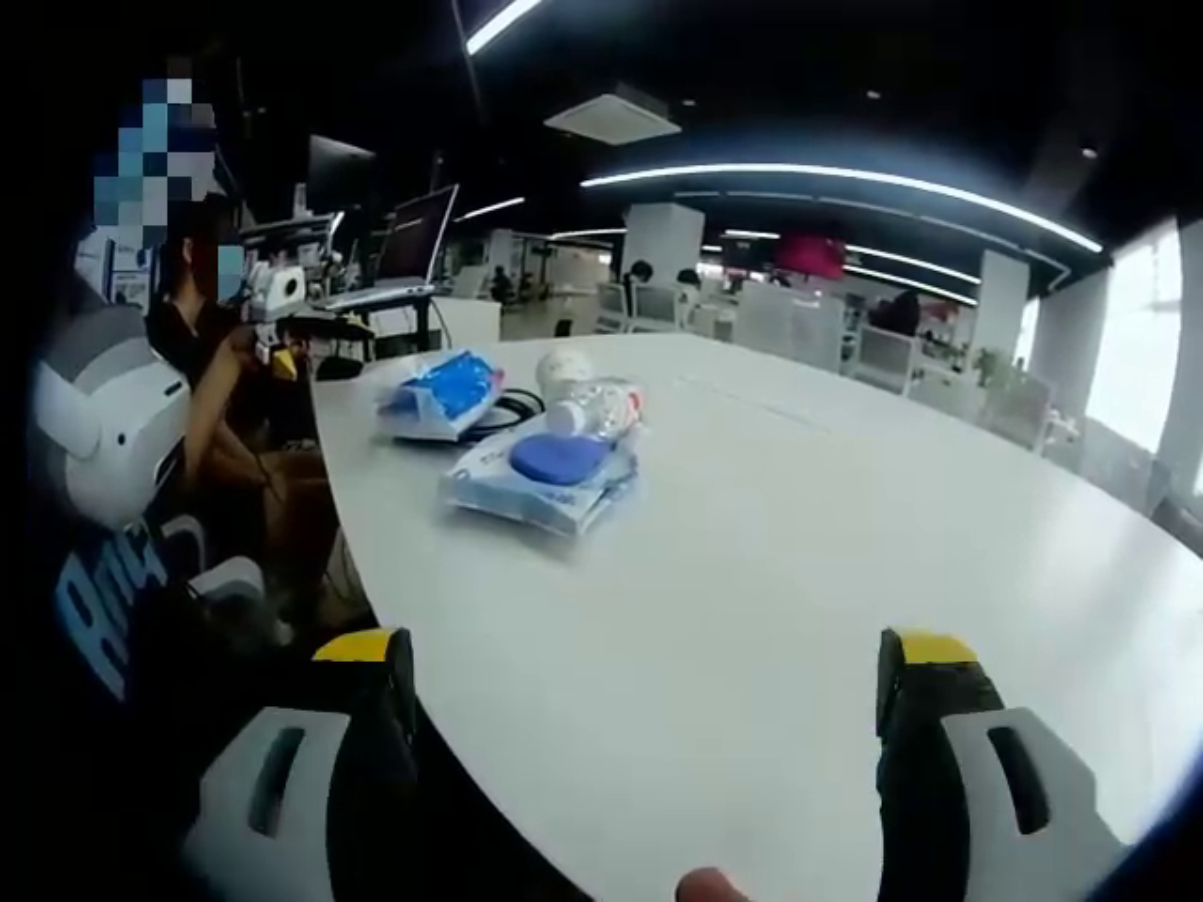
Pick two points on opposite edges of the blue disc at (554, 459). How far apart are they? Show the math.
Real size ≈ 7.4 cm
Endpoints: (510, 457), (600, 462)
Size in the image = √((600 - 510)² + (462 - 457)²) = 90 px
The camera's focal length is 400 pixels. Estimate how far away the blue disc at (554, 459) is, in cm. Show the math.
Depth = focal length × real size / size in the image = 400 × 7.4 / 90 = 32.9 cm
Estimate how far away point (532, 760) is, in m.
0.124
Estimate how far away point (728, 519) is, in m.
0.310
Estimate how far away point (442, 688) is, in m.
0.146
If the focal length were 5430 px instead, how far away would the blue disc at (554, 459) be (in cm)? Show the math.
Depth = focal length × real size / size in the image = 5430 × 7.4 / 90 = 446.5 cm
